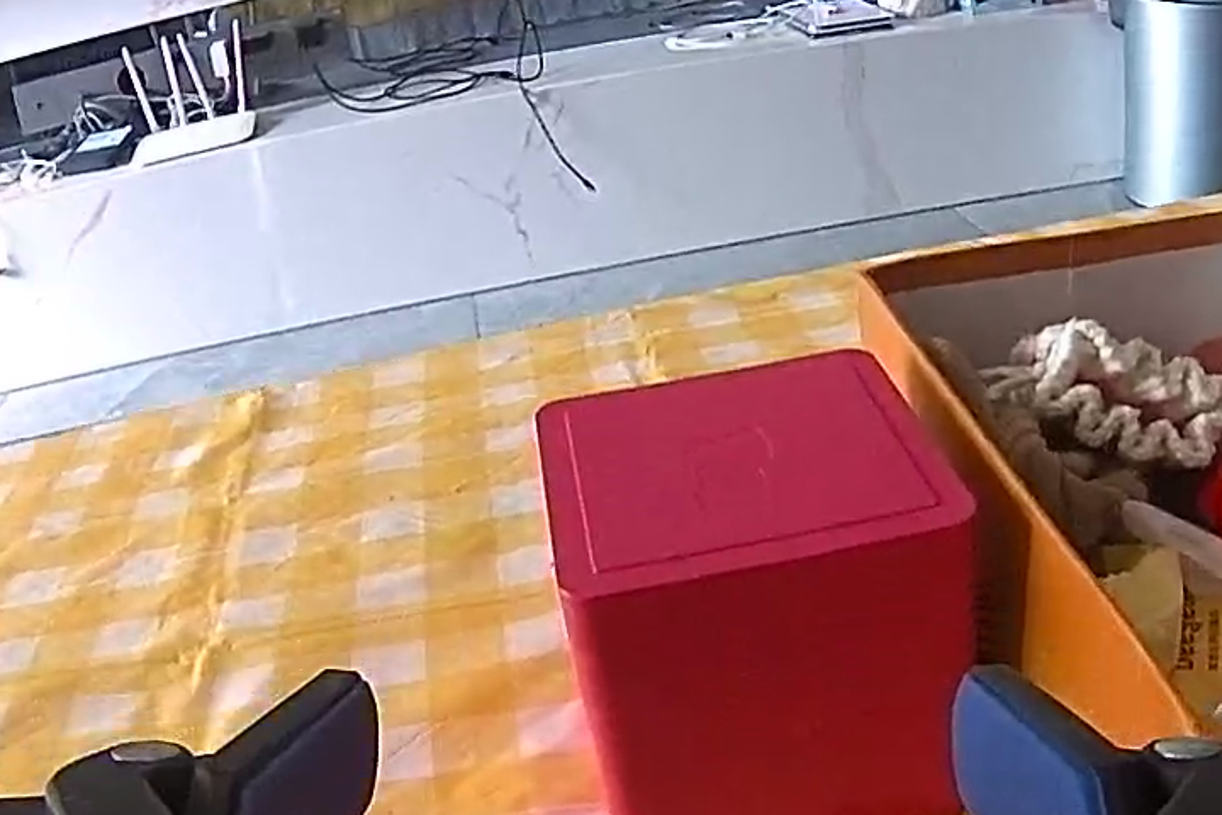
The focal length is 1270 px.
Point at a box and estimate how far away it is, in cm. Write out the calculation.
Location: (757, 532)
Endpoints: (570, 648), (971, 575)
Apparent span = sqrt((971 - 570)^2 + (648 - 575)^2) = 408 px
Real span ≈ 11.0 cm
Depth = focal length * real span / apparent span = 1270 * 11.0 / 408 = 34.2 cm
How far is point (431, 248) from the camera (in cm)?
186.9
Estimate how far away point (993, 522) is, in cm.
36.5
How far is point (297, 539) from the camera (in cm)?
57.8
